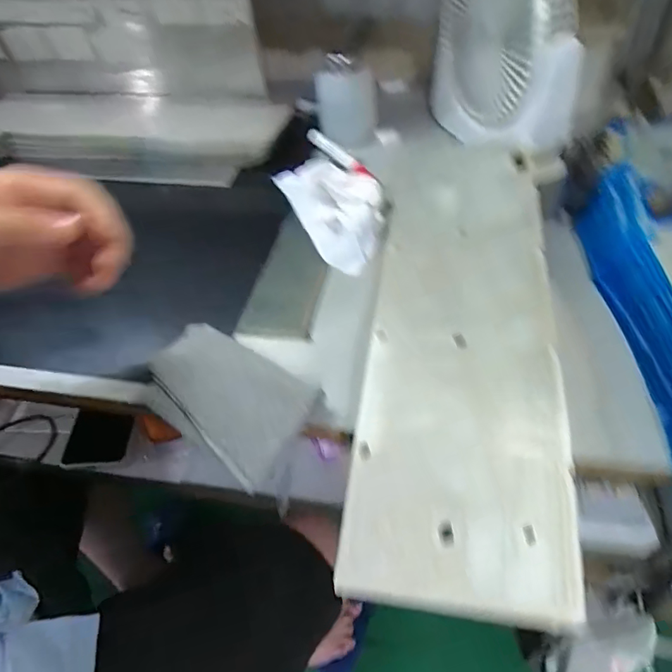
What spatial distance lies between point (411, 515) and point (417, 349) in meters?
0.110

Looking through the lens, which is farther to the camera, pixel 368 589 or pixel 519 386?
pixel 519 386

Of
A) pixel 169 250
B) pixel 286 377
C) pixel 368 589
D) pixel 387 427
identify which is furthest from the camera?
pixel 169 250

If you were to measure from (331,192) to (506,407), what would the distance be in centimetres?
32.0

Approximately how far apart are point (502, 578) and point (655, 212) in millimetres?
335

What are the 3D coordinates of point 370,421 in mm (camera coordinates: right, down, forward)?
(21, 52, 290)

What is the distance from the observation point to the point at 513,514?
25.5 cm

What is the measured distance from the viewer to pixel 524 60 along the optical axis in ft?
1.584

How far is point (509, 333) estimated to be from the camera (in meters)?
0.326

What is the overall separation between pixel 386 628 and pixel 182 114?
1021 millimetres

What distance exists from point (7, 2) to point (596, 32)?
0.725 meters

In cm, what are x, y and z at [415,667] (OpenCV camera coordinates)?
(15.7, 65.4, 92.7)

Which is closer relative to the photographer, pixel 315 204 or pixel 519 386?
pixel 519 386

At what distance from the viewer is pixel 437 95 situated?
634mm

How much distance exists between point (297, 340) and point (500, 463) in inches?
7.81

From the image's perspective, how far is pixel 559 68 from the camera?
1.546 feet

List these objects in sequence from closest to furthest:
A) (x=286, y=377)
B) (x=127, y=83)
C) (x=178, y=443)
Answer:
1. (x=286, y=377)
2. (x=178, y=443)
3. (x=127, y=83)

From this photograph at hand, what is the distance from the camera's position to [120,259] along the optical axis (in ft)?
1.037

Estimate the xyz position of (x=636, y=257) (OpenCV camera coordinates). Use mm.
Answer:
(239, -62, 377)

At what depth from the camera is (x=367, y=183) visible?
1.736 feet

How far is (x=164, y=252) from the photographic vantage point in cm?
94.4

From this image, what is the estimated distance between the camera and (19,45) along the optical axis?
2.204 feet

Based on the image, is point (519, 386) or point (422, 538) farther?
point (519, 386)
